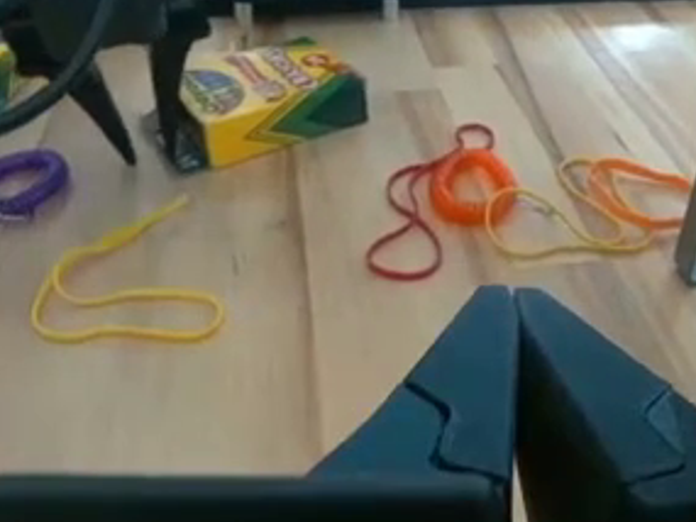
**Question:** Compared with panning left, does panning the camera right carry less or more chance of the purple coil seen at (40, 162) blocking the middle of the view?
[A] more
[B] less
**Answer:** B

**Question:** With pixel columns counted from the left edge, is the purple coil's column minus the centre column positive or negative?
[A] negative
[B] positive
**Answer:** A

